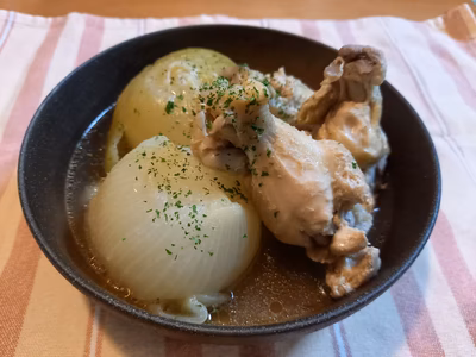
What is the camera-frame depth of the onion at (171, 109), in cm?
20.1
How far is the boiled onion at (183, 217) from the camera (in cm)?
16.3
